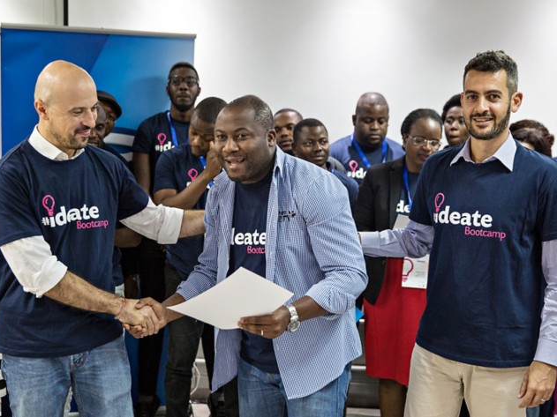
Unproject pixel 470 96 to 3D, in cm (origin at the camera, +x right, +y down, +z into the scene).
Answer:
(71, -42, 246)

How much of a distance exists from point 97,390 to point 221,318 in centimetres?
62

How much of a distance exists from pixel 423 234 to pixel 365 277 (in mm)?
520

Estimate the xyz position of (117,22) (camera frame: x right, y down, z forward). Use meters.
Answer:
(-1.45, -1.68, 5.84)

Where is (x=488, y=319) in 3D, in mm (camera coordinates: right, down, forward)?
(761, 403, 2411)

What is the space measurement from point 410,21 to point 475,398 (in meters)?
4.37

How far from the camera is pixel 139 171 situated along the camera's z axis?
452 cm

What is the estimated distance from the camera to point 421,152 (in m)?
3.73

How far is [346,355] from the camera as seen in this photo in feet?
7.89

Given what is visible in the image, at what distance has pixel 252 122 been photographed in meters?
2.37

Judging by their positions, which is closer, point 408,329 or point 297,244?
point 297,244

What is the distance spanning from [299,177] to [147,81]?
275cm

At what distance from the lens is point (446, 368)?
8.22 ft

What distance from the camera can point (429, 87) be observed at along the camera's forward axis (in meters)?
6.09

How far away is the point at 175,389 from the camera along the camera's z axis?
386 cm

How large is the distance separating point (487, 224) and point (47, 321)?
1.63 metres

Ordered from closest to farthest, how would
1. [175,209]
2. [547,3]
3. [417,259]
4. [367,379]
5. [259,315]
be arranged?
[259,315] → [175,209] → [417,259] → [367,379] → [547,3]

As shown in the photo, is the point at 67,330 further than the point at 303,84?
No

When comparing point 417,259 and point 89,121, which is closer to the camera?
point 89,121

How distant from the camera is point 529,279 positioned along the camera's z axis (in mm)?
2387

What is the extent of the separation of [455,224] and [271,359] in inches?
33.2

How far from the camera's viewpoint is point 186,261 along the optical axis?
3898 millimetres

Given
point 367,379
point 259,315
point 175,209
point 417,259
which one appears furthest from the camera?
point 367,379
